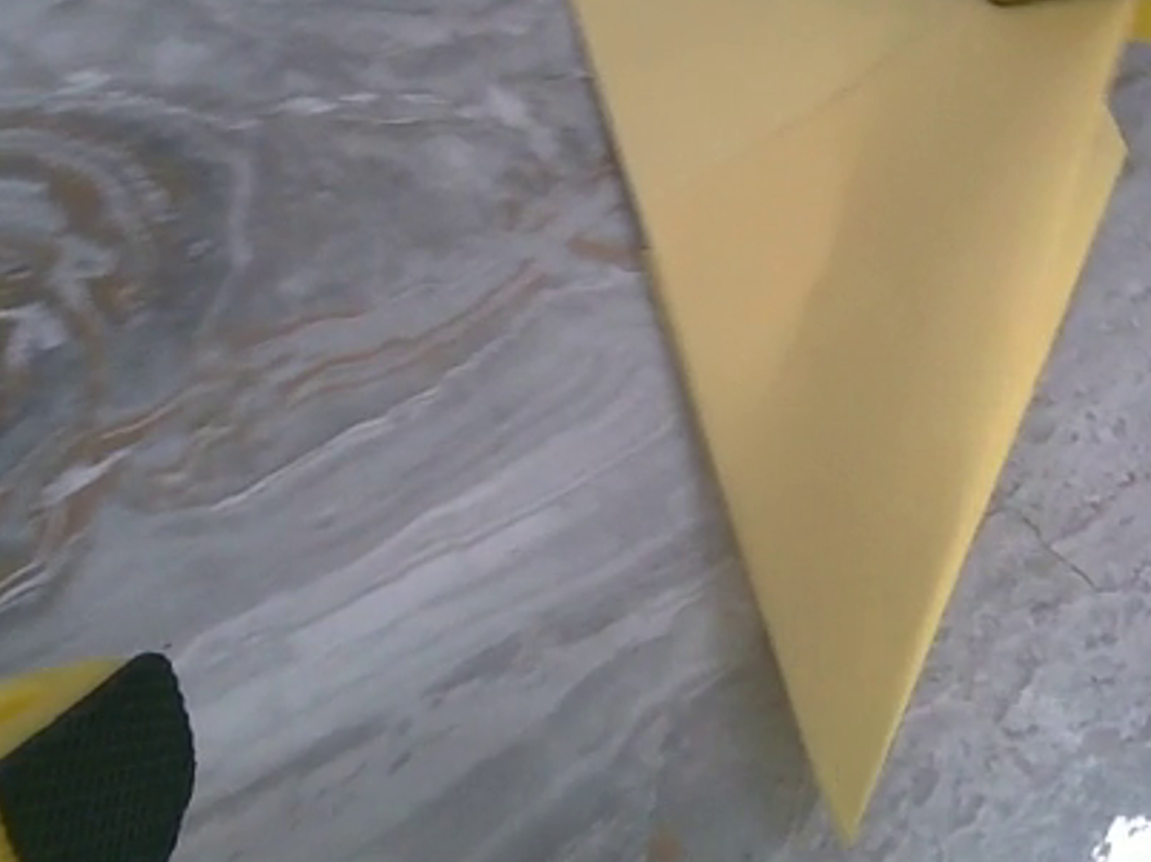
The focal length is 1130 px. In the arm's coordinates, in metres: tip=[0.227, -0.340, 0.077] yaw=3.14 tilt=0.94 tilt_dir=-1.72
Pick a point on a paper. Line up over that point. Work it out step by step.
Paper: pixel (854, 273)
Where the gripper would land: (595, 783)
Offset right in the picture ≈ 0.031 m
Offset up in the picture ≈ 0.064 m
Picture right, in the arm's axes = (cos(yaw), sin(yaw)) = (cos(3.14), sin(3.14)) = (-1.000, 0.002)
Picture up, in the arm's axes = (-sin(yaw), cos(yaw)) = (-0.002, -1.000)
Move = offset right · picture right + offset up · picture up = 0.031 · (-1.000, 0.002) + 0.064 · (-0.002, -1.000) = (-0.031, -0.064) m
Target = tip + move = (0.227, -0.340) + (-0.031, -0.064) = (0.196, -0.404) m
Distance to move = √((-0.031)² + (-0.064)²) = 0.071 m
Lined up before moving (within 0.02 m)? 0.071 ≥ 0.02, so no
